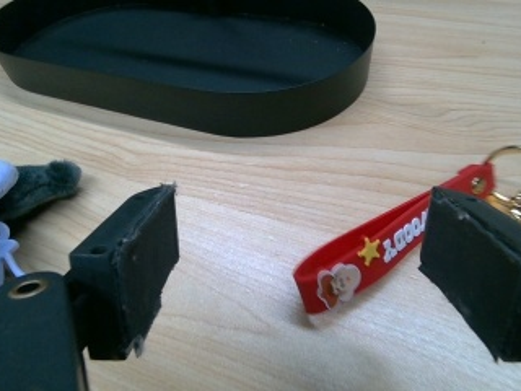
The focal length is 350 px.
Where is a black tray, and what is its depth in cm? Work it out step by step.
Position in the image: (241, 69)
Opposite edges: (5, 68), (367, 68)
Apparent size = 367 - 5 = 362 px
Actual size ≈ 24.2 cm
Depth = focal length * actual size / apparent size = 350 * 24.2 / 362 = 23.4 cm
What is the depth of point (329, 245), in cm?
12.8
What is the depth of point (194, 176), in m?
0.186
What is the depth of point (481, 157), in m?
0.183
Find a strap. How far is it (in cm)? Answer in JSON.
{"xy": [347, 264], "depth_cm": 12.5}
